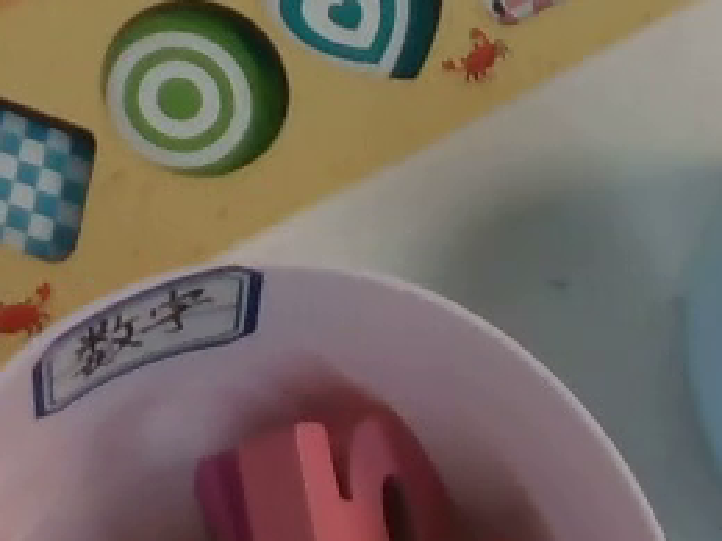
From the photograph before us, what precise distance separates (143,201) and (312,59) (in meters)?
0.04

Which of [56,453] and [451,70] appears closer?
[56,453]

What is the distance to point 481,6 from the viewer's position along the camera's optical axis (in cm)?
32.5

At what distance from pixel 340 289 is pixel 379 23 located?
79 millimetres

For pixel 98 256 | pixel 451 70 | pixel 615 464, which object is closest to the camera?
pixel 615 464

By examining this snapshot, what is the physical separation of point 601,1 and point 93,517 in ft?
0.47

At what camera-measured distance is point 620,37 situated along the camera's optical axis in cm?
33.3

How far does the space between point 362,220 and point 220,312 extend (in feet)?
0.18

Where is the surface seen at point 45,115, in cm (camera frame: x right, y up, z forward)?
(-5.5, 2.7, 29.3)

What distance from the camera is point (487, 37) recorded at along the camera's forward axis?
0.32 meters

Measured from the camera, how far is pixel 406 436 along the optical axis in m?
0.28

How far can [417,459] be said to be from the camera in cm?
27.7

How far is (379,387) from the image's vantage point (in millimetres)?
275

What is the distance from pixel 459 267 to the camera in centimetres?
31.0

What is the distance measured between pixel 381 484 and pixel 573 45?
0.339 ft

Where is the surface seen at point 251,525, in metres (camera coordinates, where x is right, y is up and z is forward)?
(-0.017, -0.040, 0.266)

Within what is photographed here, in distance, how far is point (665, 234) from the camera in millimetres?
324

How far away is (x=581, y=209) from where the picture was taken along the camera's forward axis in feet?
1.05

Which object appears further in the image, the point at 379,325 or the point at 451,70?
the point at 451,70

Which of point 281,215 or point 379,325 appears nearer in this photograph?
point 379,325

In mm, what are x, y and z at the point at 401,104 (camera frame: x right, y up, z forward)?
(8, 31, 314)

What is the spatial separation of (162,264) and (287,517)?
0.179 ft

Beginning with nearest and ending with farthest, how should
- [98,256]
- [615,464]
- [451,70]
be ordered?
[615,464], [98,256], [451,70]
